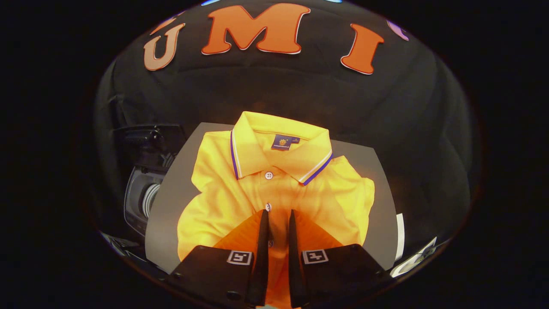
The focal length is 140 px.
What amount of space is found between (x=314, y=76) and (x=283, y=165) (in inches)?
18.76

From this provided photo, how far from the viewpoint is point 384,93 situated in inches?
17.37

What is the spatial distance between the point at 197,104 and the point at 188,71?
0.21 metres

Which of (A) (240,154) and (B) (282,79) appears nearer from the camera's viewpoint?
(A) (240,154)

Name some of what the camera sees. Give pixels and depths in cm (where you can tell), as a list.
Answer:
- shirt (274, 189): 16.6 cm
- washer (143, 189)

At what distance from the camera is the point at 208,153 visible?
18.7cm

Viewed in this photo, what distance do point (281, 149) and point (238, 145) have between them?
6.7 centimetres

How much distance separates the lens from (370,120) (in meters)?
0.59

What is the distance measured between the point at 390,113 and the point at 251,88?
73.0cm

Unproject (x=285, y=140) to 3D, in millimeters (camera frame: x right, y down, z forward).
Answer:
(11, -29, 223)

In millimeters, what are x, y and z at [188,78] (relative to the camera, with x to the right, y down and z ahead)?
(-405, -403, 420)

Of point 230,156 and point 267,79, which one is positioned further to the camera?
point 267,79

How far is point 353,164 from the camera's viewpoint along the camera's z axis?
23.8cm

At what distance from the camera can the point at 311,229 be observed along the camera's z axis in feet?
0.34

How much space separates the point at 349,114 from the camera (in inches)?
22.94

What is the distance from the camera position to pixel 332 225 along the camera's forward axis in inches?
5.28

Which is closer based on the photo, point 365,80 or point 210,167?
point 210,167

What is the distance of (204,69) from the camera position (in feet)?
1.30
